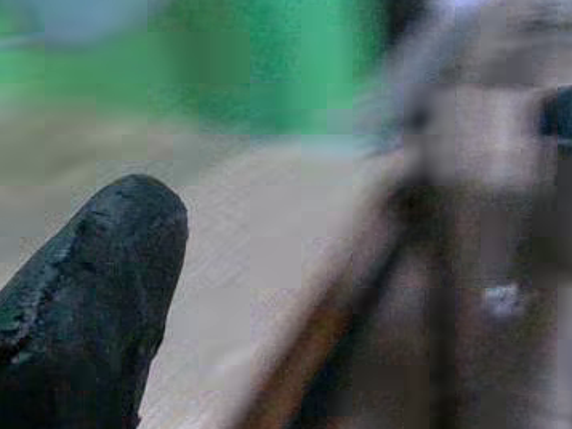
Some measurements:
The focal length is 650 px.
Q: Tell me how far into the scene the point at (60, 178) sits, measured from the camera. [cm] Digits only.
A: 40.2
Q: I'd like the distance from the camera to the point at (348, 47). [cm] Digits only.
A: 34.5
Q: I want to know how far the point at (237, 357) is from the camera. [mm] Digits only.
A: 266
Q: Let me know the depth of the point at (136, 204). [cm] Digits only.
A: 9.1
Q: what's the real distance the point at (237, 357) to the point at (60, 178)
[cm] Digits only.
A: 19.6
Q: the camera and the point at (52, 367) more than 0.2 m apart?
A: No
